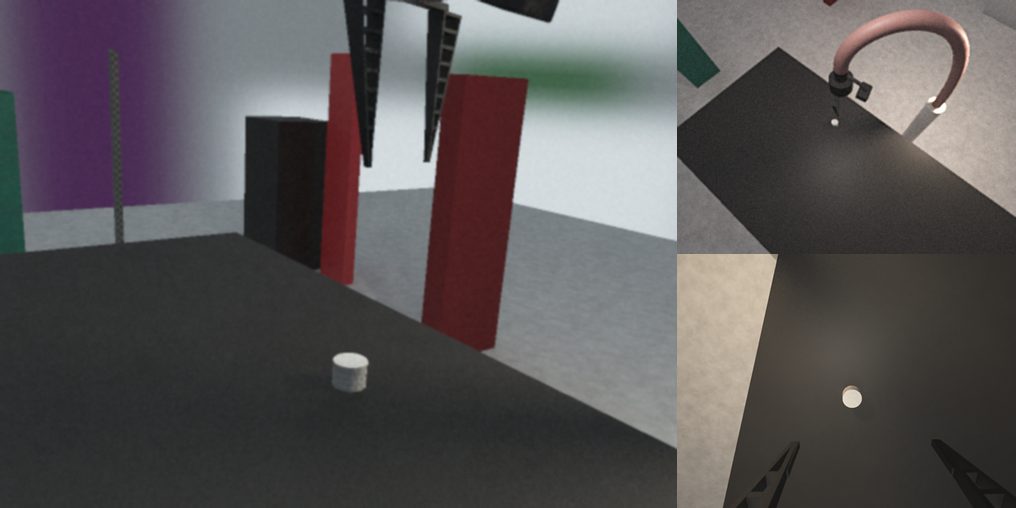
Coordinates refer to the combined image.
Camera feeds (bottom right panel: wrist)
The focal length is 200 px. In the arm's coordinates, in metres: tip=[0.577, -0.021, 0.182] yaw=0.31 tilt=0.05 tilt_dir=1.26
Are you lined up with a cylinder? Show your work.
Cylinder: at (851, 396)
Where the gripper would land: (850, 374)
Offset right in the picture ≈ 0.000 m
Offset up in the picture ≈ -0.029 m
Picture right, in the arm's axes = (cos(yaw), sin(yaw)) = (cos(0.31), sin(0.31)) = (0.952, 0.305)
Picture up, in the arm's axes = (-sin(yaw), cos(yaw)) = (-0.305, 0.952)
Move = offset right × picture right + offset up × picture up = 0.000 × (0.952, 0.305) + (-0.029) × (-0.305, 0.952) = (0.009, -0.028) m
New position = tip + move = (0.577, -0.021) + (0.009, -0.028) = (0.586, -0.049) m
Length of the move = √(0.009² + (-0.028)²) = 0.029 m
Lined up (within 0.02 m)? 0.029 ≥ 0.02, so no
